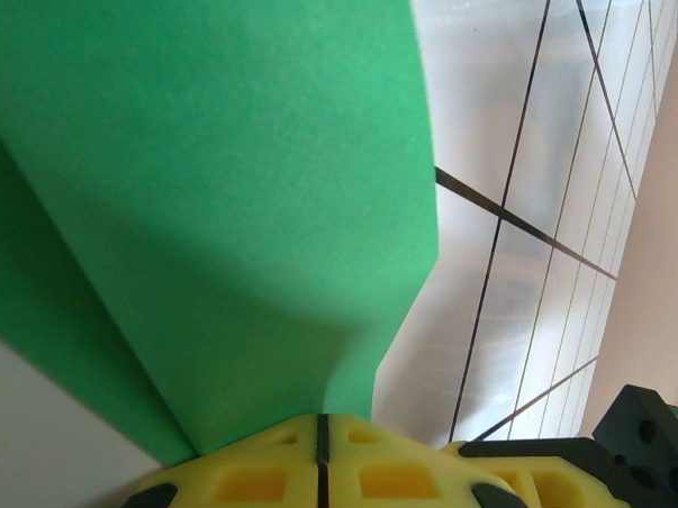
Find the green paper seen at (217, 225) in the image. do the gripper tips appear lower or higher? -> Lower
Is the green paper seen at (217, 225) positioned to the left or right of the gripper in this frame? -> Left
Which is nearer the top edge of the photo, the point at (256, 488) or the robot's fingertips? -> The robot's fingertips
